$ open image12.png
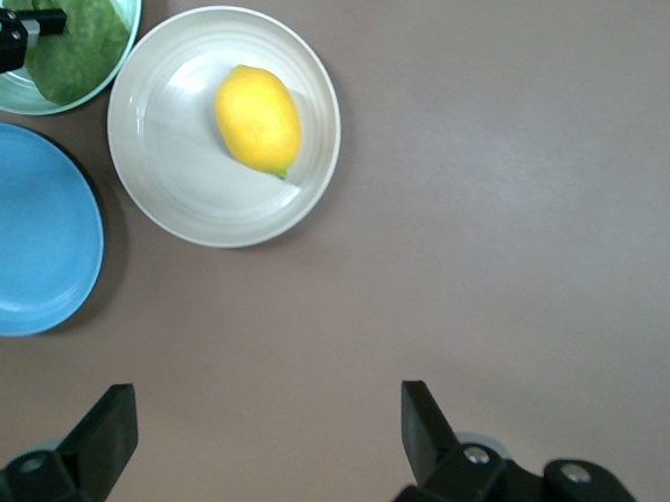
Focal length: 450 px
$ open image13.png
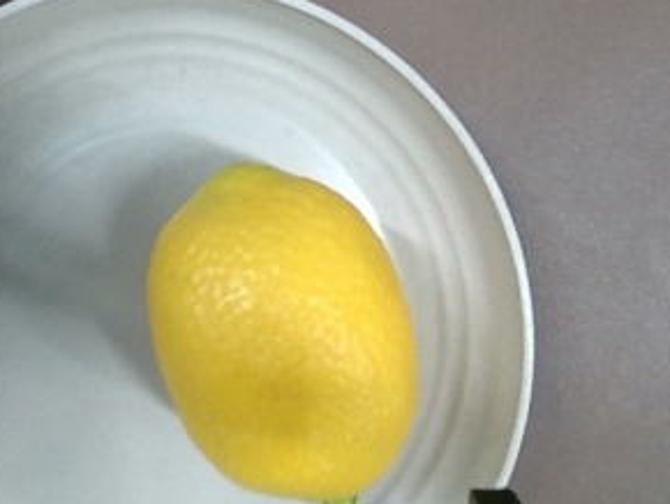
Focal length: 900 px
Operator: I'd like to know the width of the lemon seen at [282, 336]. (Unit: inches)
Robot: 2.4
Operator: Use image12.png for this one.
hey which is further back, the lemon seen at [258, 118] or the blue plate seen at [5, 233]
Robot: blue plate
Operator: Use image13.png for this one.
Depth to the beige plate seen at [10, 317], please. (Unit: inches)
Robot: 10.2
